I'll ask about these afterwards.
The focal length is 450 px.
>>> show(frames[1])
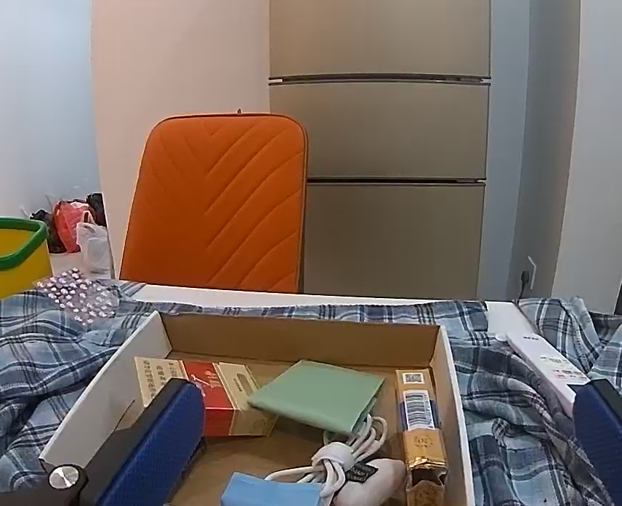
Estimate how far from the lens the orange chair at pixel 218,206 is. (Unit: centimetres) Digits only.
68
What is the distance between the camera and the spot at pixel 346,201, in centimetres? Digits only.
108
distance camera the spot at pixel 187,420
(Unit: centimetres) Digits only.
10
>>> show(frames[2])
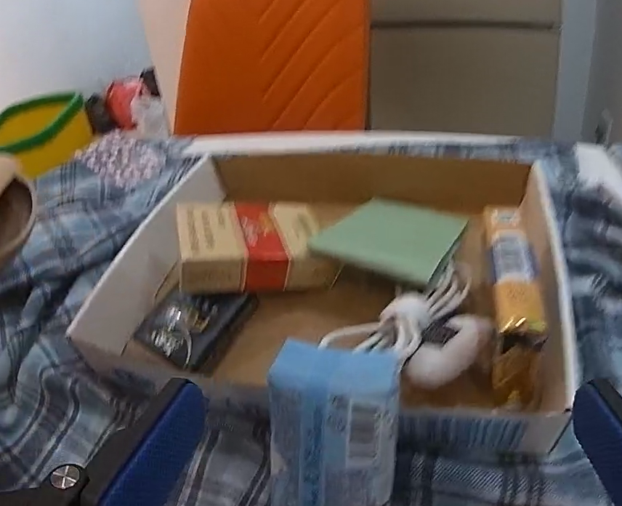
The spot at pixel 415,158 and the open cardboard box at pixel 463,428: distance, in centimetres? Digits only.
19
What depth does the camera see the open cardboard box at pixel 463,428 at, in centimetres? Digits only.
15
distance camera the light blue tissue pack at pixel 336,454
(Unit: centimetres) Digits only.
13
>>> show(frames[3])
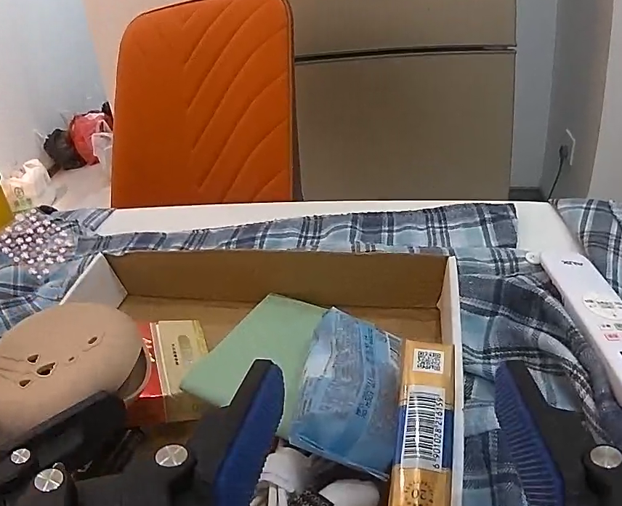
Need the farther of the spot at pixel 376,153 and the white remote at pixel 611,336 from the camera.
spot at pixel 376,153
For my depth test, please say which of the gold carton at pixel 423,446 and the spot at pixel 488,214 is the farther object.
spot at pixel 488,214
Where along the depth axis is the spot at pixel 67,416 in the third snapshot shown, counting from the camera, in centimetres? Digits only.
13
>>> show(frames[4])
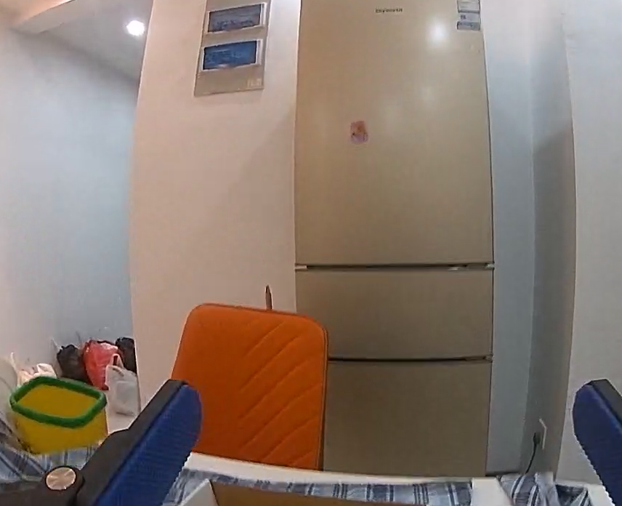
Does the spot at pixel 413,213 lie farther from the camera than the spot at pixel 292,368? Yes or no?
yes
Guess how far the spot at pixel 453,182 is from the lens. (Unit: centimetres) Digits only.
108
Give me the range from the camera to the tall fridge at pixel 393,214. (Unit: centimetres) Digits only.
112
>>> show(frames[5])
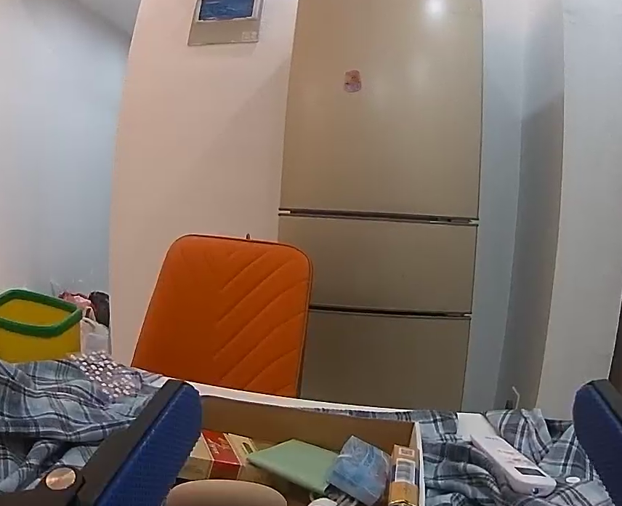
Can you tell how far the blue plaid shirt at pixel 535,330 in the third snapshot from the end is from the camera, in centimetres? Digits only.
22
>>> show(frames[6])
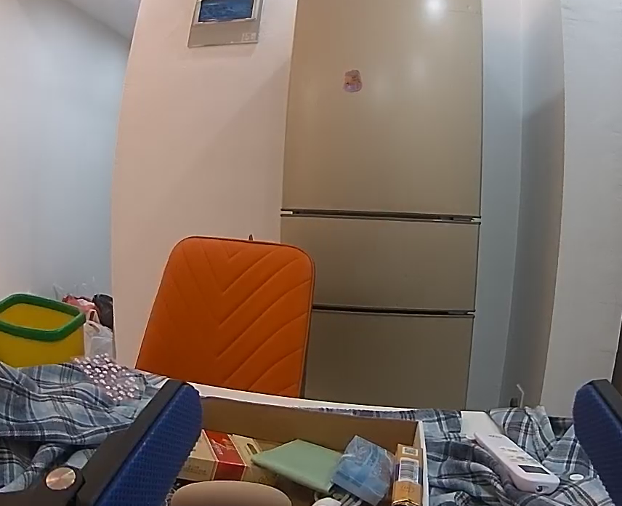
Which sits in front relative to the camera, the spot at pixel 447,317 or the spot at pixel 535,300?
spot at pixel 447,317
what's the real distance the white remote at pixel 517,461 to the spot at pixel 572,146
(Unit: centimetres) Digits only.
106
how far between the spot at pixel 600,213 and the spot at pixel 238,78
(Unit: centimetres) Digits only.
141
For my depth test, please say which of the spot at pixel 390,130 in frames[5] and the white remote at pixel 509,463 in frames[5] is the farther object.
spot at pixel 390,130 in frames[5]
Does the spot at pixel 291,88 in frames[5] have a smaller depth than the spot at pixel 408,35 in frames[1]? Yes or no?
no
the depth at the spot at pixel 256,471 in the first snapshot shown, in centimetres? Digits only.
25
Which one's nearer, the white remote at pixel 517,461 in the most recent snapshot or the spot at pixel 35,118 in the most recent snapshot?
white remote at pixel 517,461 in the most recent snapshot
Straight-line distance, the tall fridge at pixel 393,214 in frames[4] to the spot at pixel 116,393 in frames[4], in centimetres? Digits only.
210
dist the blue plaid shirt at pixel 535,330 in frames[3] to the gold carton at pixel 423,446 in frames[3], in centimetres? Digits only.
12
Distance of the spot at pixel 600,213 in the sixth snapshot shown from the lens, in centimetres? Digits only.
107
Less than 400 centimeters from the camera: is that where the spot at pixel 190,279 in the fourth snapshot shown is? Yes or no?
yes
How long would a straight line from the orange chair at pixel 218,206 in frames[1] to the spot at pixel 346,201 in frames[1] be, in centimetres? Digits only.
46
